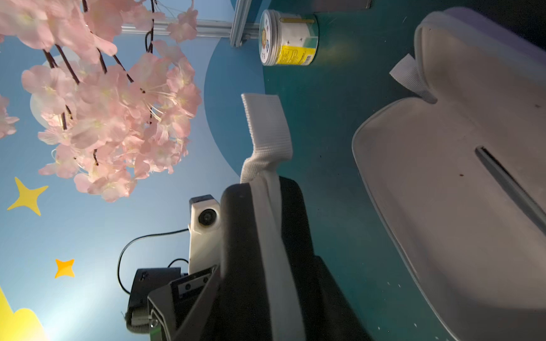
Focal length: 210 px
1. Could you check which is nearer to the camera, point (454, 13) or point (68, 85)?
point (454, 13)
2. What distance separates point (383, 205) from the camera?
7.7 inches
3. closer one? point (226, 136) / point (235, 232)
point (235, 232)
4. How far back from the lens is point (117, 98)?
6.9 inches
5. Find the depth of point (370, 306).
12.1 inches
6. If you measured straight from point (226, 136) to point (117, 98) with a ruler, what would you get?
20.6 inches
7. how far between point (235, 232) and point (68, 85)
9.1 inches
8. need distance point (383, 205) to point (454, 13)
5.4 inches
